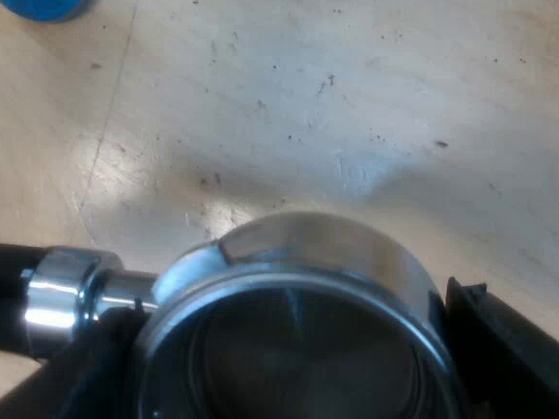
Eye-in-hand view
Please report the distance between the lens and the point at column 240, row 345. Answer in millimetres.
About 123 millimetres.
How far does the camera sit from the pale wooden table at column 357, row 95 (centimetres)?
The camera is 24.3 centimetres from the pale wooden table at column 357, row 95.
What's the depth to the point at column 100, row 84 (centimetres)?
Somewhere near 27.8 centimetres.
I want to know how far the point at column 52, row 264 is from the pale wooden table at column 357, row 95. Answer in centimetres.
Roughly 15.2 centimetres in a straight line.
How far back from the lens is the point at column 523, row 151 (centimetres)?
It's 22.7 centimetres away.
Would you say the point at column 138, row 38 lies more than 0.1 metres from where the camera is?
yes
